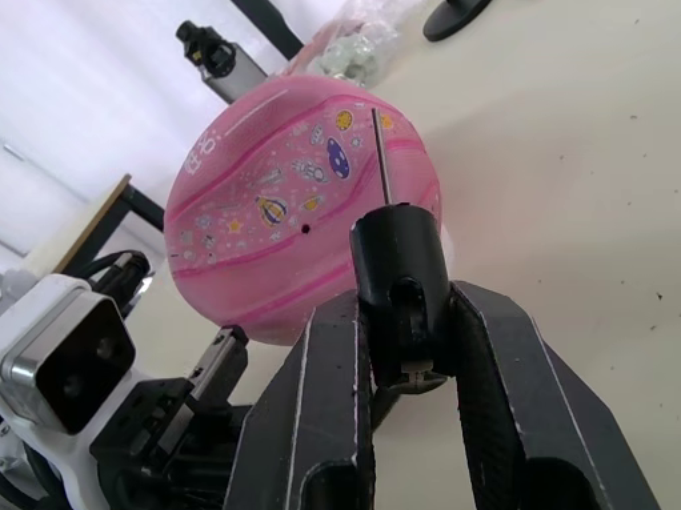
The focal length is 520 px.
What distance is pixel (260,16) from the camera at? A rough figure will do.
1000 millimetres
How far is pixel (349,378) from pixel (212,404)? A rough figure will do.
167 millimetres
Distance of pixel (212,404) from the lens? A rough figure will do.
219 millimetres
